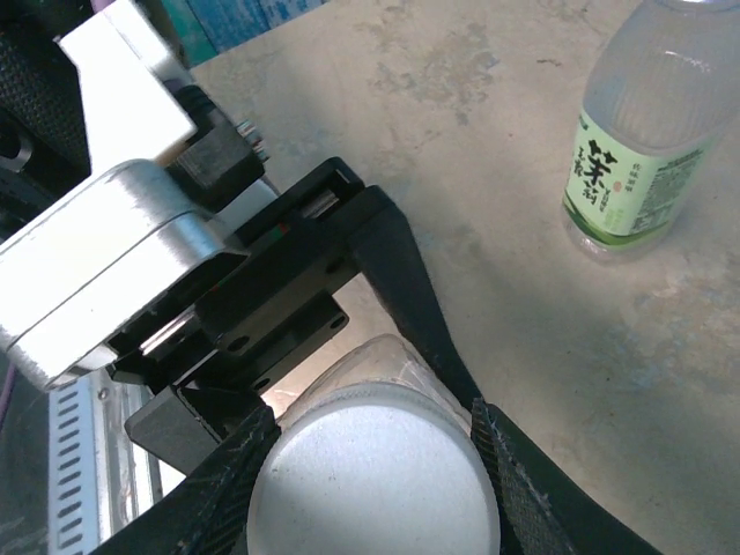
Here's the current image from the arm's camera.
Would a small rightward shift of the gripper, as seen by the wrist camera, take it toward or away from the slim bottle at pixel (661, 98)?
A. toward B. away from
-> A
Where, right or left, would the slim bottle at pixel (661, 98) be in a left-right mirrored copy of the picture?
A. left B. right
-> A
